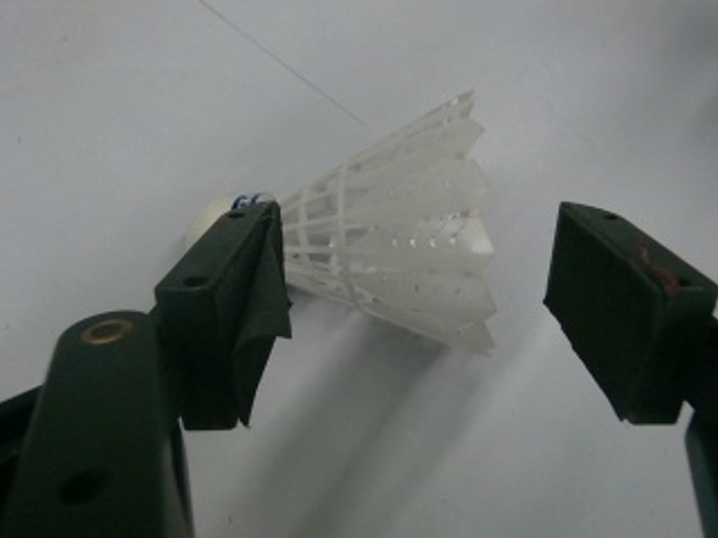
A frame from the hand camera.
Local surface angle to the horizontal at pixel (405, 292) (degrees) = 53°
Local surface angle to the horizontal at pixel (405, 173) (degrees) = 42°
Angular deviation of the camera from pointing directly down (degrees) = 16°
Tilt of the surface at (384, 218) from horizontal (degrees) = 35°
